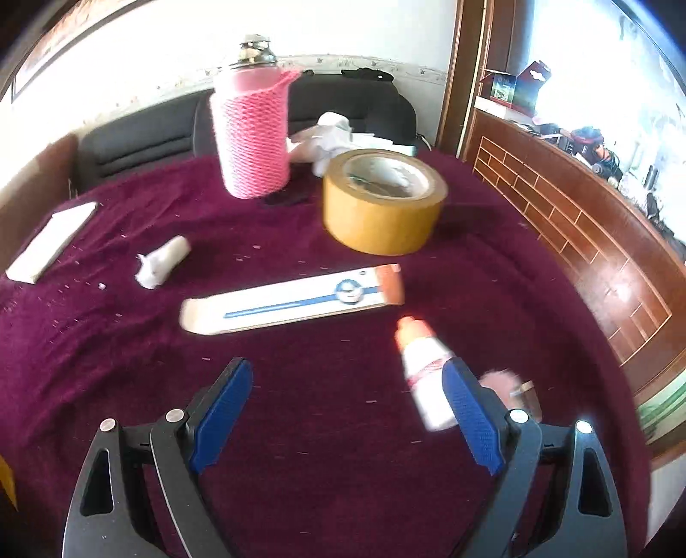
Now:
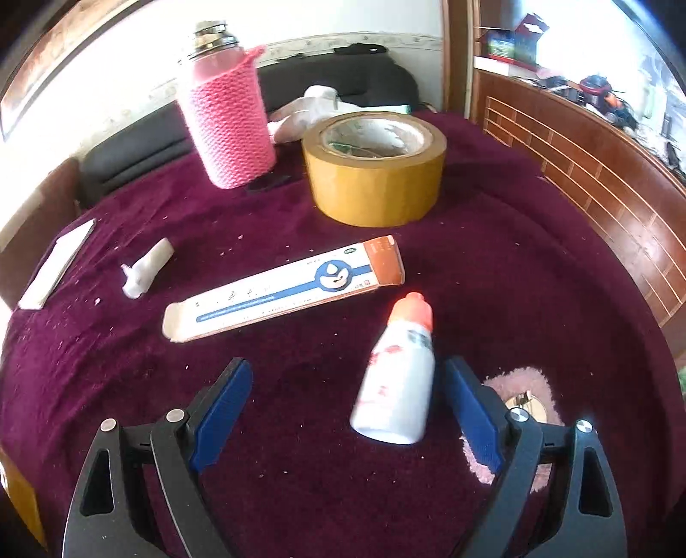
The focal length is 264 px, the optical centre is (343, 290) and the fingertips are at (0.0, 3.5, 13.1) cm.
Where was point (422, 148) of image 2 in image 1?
[426, 193]
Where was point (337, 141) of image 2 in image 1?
[353, 174]
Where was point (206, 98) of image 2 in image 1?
[240, 110]
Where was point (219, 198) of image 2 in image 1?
[234, 206]
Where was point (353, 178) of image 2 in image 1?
[367, 211]
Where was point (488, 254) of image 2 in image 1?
[471, 287]
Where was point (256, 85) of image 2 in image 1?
[285, 106]
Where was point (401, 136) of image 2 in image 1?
[407, 177]
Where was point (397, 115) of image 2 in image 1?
[406, 157]
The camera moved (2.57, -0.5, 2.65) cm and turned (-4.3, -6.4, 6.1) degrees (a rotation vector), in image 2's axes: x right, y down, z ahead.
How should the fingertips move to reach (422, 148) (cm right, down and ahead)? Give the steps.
In image 1: (426, 193)
Lens distortion: too large to triangulate
Depth: about 15.7 cm
Right of the camera: about 5.4 cm
Down from the camera: about -9.8 cm
From the fingertips = (right, down, depth) - fingertips = (5.4, -9.8, 15.7) - (0.0, 3.5, 13.1) = (5.4, -13.3, 2.6) cm
If I closed now, would that point be between the fingertips? no
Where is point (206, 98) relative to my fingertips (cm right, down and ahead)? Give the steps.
In image 1: (240, 110)
Lens distortion: too large to triangulate
Depth: about 15.5 cm
Right of the camera: about -11.6 cm
Down from the camera: about -16.2 cm
From the fingertips = (right, down, depth) - fingertips = (-11.6, -16.2, 15.5) - (0.0, 3.5, 13.1) = (-11.6, -19.7, 2.4) cm
If I closed now, would that point be between the fingertips? no
